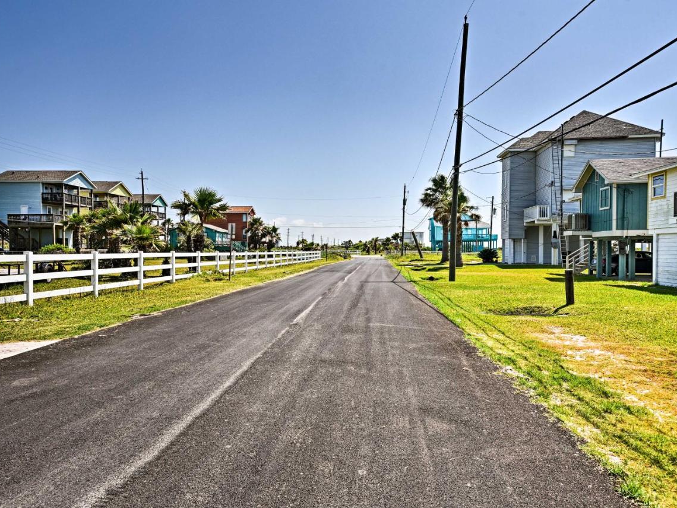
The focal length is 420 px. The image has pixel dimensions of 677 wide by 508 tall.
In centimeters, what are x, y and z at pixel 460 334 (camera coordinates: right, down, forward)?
(235, 155, 828)

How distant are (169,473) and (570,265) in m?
28.0

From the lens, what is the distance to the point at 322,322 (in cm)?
906

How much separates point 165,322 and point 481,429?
23.1ft

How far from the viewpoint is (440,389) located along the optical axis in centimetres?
489

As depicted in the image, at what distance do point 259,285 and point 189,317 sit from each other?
8.98 meters

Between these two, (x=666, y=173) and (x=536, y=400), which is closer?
(x=536, y=400)

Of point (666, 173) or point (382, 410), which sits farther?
point (666, 173)

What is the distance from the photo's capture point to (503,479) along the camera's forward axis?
2.99m

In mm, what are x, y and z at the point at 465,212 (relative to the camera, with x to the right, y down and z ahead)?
(12548, -4110, 42542)

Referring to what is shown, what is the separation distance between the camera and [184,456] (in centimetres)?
313

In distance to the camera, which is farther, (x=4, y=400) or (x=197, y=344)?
(x=197, y=344)

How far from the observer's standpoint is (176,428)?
11.9ft

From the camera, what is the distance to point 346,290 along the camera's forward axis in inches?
639

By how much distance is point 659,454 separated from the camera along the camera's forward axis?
3.46 metres

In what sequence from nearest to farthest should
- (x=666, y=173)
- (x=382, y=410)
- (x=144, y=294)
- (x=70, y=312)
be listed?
1. (x=382, y=410)
2. (x=70, y=312)
3. (x=144, y=294)
4. (x=666, y=173)

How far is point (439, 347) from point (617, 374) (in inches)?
95.2

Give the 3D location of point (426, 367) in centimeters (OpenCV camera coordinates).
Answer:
(118, 154, 580)

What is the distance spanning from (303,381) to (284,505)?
2.43 meters

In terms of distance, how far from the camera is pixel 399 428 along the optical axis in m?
3.77

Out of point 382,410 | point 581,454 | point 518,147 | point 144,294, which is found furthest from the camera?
point 518,147

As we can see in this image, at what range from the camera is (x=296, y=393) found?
4607mm

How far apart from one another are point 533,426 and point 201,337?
5.45m
